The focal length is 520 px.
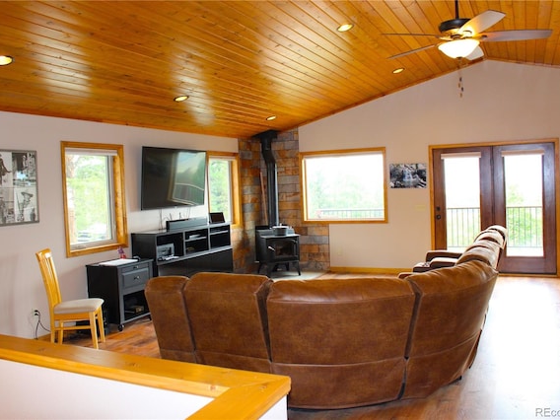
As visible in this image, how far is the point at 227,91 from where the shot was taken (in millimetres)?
5937

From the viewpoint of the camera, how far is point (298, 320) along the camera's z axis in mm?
2994

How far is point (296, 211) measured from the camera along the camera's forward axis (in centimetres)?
908

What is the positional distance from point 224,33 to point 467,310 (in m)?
2.84

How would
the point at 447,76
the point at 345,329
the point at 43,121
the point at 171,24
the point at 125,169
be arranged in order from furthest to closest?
the point at 447,76 > the point at 125,169 > the point at 43,121 > the point at 171,24 > the point at 345,329

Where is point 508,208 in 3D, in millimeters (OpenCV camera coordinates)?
(3435, -22, 7777)

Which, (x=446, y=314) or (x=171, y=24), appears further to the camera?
(x=171, y=24)

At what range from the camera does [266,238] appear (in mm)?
8298

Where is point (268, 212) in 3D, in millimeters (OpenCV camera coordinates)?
(-196, 43, 8962)

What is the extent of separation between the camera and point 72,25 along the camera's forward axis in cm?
354

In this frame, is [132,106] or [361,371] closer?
[361,371]

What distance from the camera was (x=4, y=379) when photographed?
2.11m

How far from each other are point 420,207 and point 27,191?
566 cm

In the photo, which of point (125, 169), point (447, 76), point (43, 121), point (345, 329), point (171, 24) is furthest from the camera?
point (447, 76)

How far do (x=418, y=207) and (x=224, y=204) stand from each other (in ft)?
10.3

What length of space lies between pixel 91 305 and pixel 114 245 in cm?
140

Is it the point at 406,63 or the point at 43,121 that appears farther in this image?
the point at 406,63

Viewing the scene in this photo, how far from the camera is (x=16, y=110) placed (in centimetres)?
490

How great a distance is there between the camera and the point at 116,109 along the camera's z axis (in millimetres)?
5702

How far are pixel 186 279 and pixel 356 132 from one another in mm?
5828

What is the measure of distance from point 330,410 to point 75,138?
3.96m

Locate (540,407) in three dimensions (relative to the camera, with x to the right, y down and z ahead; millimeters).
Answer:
(1660, 1258, 3287)

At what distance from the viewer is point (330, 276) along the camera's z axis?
8.37 m
